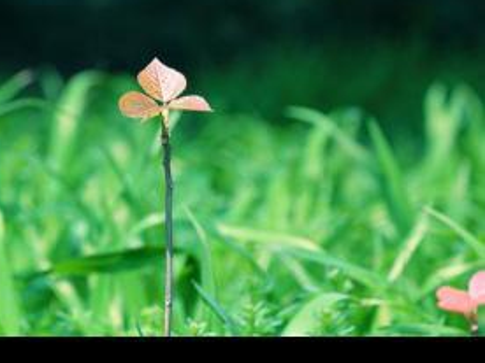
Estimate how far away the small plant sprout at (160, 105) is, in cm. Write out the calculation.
Opposite edges: (123, 94), (170, 332)
Actual span ≈ 15.2 cm
Span in the image = √((170 - 123)² + (332 - 94)²) = 243 px
Focal length ≈ 3390 px
Distance = focal length × actual span / span in the image = 3390 × 15.2 / 243 = 212.0 cm
